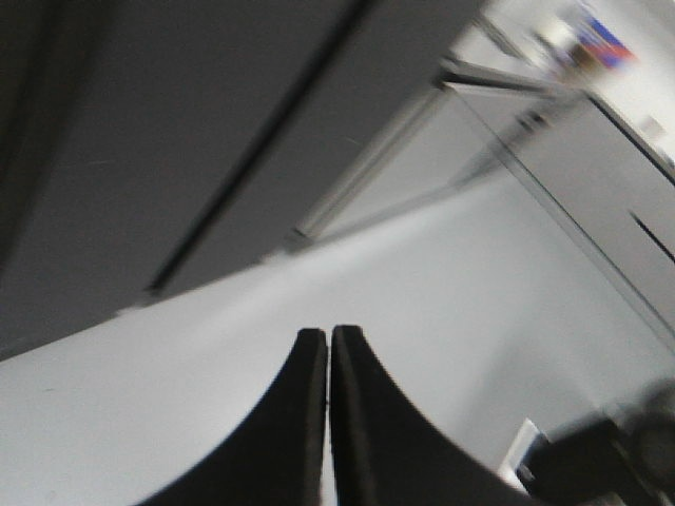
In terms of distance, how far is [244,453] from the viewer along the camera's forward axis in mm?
67

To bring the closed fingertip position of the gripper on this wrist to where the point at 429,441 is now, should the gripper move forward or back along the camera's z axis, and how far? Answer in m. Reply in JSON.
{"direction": "back", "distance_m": 0.049}

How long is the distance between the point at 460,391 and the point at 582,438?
4.627 feet

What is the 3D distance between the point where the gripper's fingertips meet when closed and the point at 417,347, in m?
1.783

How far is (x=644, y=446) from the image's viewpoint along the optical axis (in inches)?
16.17

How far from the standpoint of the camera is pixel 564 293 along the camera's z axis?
2.827 m

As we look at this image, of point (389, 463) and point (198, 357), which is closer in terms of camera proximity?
point (389, 463)

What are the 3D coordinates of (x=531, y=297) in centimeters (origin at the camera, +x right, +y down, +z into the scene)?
(102.9, 33.5, 262.3)

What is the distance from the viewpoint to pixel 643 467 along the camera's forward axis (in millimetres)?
412

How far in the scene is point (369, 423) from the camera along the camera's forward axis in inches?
2.97

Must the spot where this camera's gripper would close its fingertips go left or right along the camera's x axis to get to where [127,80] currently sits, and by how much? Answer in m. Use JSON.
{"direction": "left", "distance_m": 0.217}

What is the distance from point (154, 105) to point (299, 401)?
0.652 meters

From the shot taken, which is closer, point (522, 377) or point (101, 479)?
point (101, 479)

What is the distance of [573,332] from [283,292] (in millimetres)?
1692

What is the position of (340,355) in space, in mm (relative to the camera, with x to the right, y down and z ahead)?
(3, 24, 99)

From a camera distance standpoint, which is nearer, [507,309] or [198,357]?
[198,357]

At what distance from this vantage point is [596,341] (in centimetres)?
268.4

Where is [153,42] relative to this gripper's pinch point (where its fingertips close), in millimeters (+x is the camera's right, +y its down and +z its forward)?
(-191, -239, 462)

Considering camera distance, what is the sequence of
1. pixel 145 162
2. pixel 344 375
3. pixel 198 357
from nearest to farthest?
1. pixel 344 375
2. pixel 145 162
3. pixel 198 357

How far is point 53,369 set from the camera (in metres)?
1.060

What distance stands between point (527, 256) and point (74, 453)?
2.500m

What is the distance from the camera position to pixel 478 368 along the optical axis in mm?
1944

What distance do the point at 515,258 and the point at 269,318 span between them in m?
1.728

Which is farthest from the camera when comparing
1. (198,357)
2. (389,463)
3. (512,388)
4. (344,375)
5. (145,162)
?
(512,388)

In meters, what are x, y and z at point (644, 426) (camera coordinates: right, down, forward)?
(0.250, 0.153, 0.410)

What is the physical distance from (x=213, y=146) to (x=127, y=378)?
24.87 inches

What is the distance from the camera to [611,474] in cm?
43.3
